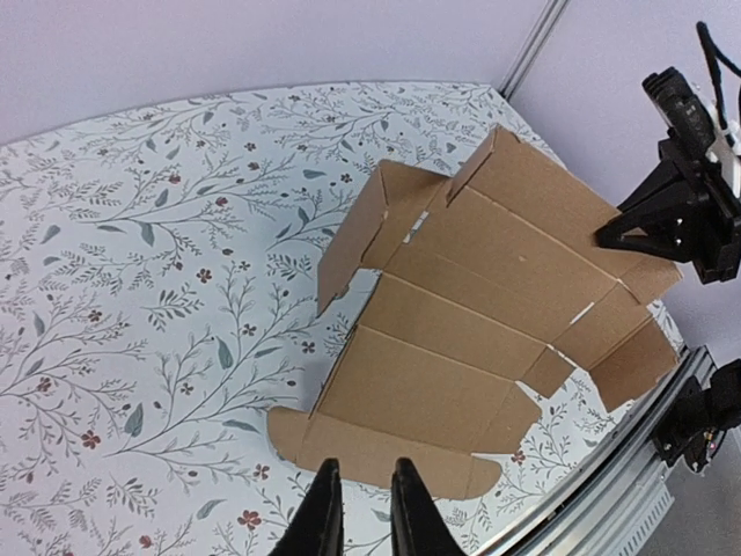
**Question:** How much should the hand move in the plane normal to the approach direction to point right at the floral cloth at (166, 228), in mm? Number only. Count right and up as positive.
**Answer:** (-234, -42)

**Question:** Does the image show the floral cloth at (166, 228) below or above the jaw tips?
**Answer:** above

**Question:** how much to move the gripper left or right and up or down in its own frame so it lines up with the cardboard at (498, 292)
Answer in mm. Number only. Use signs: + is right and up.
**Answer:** (97, -47)

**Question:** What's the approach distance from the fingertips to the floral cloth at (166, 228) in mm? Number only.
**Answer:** 336

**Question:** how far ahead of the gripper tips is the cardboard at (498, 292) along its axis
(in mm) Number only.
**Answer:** 191

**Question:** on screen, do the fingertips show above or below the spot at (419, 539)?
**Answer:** above

